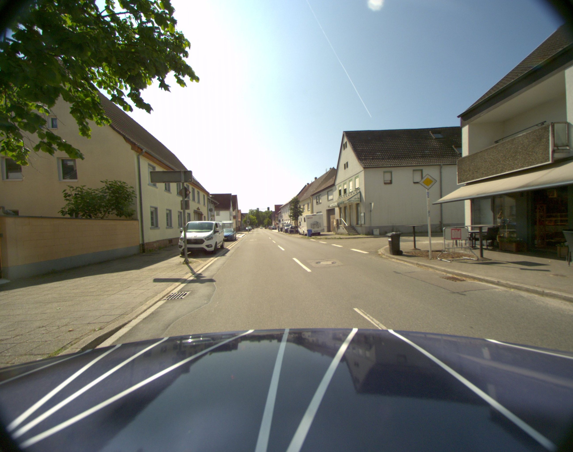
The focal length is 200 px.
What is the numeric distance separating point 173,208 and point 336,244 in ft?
46.4

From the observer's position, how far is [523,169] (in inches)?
277

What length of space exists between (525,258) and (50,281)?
16250mm

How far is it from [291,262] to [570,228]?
30.3 feet

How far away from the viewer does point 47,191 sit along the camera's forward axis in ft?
37.9

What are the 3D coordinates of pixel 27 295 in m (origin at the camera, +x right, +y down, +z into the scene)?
(-6.54, 1.70, 5.07)

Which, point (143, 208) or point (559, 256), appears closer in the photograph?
point (559, 256)

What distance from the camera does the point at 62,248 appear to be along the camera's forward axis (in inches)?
300

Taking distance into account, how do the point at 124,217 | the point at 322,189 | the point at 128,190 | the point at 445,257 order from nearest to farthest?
1. the point at 445,257
2. the point at 124,217
3. the point at 128,190
4. the point at 322,189

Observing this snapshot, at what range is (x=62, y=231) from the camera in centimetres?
760

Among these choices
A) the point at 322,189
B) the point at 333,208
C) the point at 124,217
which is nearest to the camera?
the point at 124,217

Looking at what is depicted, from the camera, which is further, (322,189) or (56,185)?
(322,189)

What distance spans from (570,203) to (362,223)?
14.8 metres

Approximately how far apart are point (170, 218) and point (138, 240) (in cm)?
509

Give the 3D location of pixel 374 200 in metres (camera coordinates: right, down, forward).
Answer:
(8.75, -2.82, 20.28)

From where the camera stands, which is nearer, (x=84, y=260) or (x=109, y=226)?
(x=84, y=260)

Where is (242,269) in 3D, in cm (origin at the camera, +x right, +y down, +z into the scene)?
(-178, 164, 794)

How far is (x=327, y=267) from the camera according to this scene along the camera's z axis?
7.92 meters

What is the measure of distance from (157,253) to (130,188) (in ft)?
14.1

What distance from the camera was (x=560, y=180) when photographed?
5714 mm

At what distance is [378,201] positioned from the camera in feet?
66.6

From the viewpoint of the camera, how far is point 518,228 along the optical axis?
25.5 ft

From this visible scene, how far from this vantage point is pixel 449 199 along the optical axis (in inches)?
373
